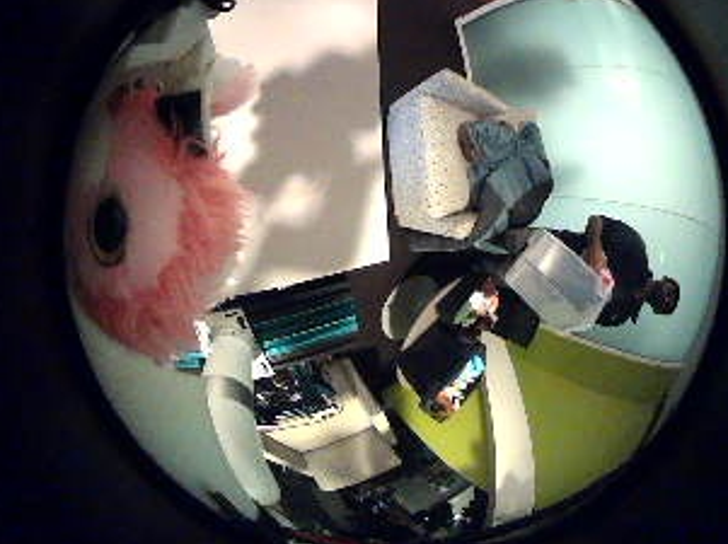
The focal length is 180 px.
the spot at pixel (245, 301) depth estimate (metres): 0.342
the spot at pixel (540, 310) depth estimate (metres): 0.583
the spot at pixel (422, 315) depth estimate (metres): 0.961
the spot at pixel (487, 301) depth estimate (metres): 0.930
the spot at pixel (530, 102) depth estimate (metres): 0.700
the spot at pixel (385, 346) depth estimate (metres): 1.680
